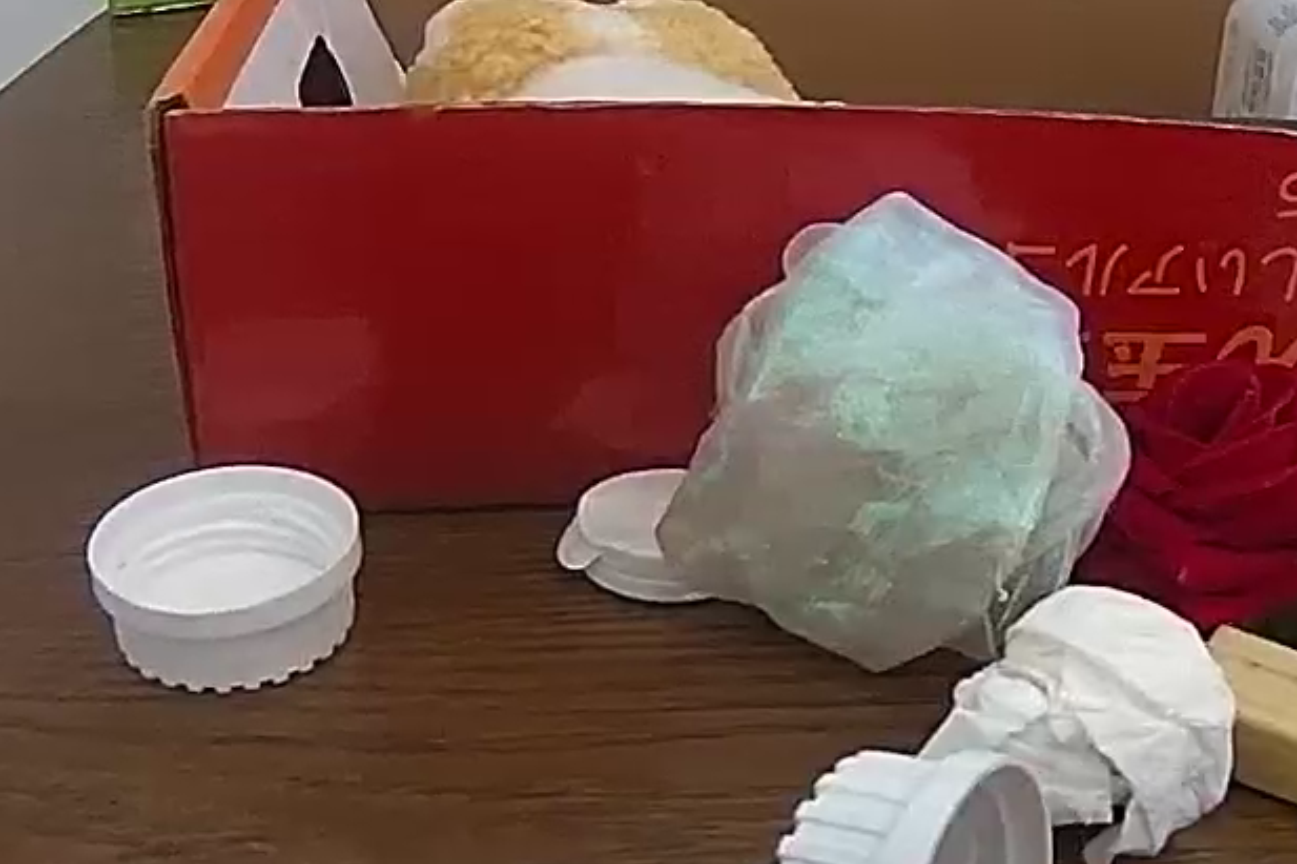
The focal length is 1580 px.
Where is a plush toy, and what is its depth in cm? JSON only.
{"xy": [492, 49], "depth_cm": 31.8}
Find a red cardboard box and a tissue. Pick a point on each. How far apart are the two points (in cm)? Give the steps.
Red cardboard box: pixel (410, 303), depth ~ 23.6 cm
Tissue: pixel (1110, 703), depth ~ 19.3 cm
Difference across the image ~ 11.5 cm
Depth difference = 23.6 - 19.3 = 4.3 cm
Distance = sqrt(difference across the image**2 + depth difference**2) = sqrt(11.5**2 + 4.3**2) = 12.3 cm
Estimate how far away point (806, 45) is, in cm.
45.2
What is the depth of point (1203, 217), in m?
0.252
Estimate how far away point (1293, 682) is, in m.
0.215
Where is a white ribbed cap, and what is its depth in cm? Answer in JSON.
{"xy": [890, 835], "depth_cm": 13.5}
